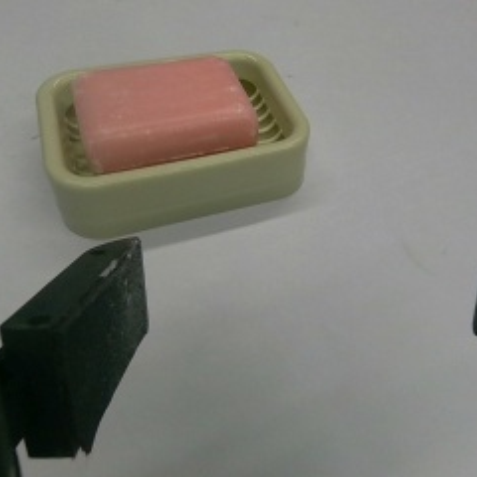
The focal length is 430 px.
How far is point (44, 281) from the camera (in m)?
0.185
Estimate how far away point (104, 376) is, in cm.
7.5
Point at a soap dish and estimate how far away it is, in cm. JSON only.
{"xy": [114, 203], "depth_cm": 18.5}
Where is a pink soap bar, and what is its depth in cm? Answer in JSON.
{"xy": [163, 112], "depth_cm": 18.7}
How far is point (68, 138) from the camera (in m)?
0.206
